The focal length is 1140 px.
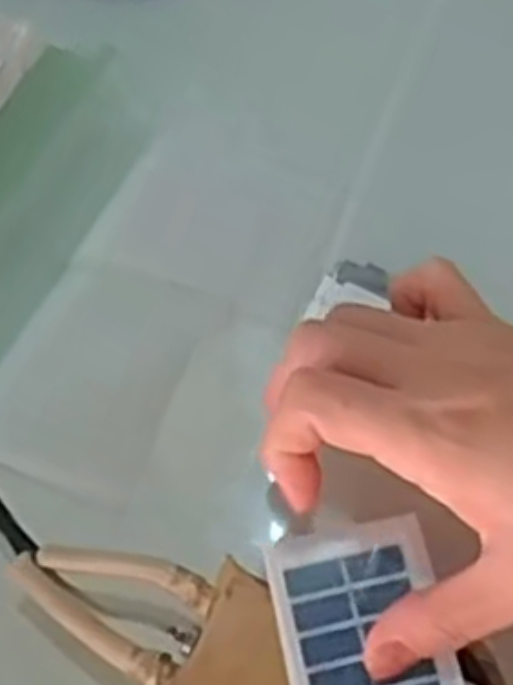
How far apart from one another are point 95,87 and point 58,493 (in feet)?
0.573

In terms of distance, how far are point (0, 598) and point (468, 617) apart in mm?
170

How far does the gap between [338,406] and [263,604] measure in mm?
75

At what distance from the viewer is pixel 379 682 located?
358 mm

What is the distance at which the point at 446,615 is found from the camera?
343 millimetres

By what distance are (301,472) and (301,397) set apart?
2.6cm

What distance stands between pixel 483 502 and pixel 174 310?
158 millimetres

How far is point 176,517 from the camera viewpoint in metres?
0.420

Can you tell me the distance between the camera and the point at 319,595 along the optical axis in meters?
0.371

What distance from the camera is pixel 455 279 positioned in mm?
382

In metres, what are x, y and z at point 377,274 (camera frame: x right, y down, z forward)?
(0.047, -0.027, 0.446)

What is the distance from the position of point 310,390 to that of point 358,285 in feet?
0.376

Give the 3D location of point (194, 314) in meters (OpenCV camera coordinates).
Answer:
(-0.024, -0.011, 0.446)

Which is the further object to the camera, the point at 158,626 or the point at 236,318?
the point at 236,318

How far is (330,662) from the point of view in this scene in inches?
14.27

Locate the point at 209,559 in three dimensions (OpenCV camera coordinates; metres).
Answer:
(-0.017, 0.076, 0.410)

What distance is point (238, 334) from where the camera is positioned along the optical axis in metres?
0.443

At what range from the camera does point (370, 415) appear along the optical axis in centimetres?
33.8

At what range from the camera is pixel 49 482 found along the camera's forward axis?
0.427m
